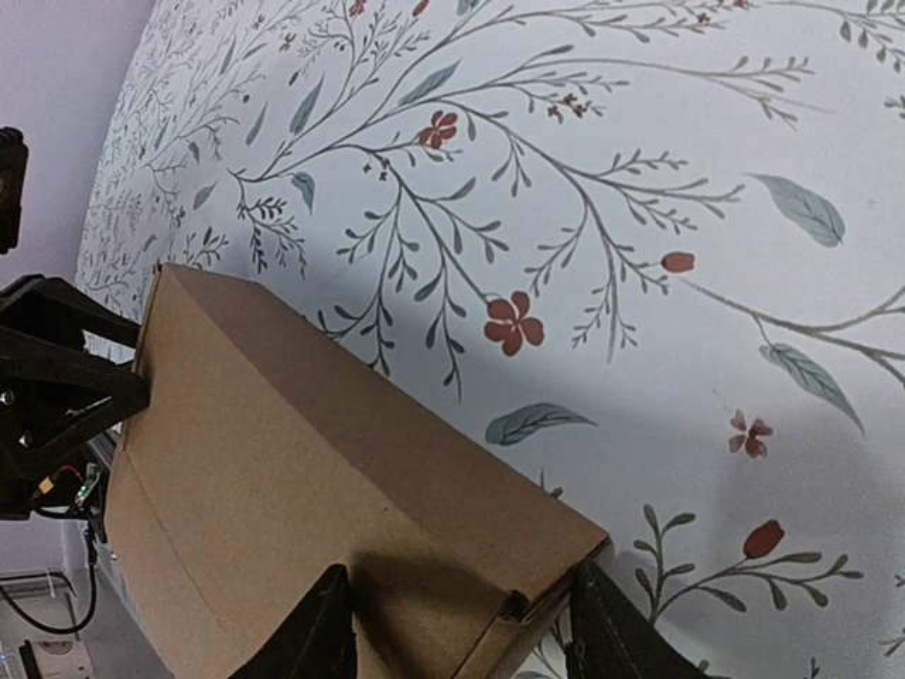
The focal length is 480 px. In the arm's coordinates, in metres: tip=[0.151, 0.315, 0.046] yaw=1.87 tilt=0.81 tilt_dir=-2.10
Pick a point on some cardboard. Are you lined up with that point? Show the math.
Cardboard: pixel (275, 463)
Where the gripper would land if lowered straight down: (460, 585)
Error right in the image ≈ -0.048 m
Error up in the image ≈ 0.023 m
Image right, in the arm's axes = (cos(yaw), sin(yaw)) = (cos(1.87), sin(1.87)) = (-0.295, 0.956)
Image up, in the arm's axes = (-sin(yaw), cos(yaw)) = (-0.956, -0.295)
Move = error right · image right + error up · image up = -0.048 · (-0.295, 0.956) + 0.023 · (-0.956, -0.295) = (-0.008, -0.053) m
New position = tip + move = (0.151, 0.315) + (-0.008, -0.053) = (0.143, 0.262) m
Length of the move = √((-0.008)² + (-0.053)²) = 0.054 m
Lined up (within 0.02 m)? 0.054 ≥ 0.02, so no
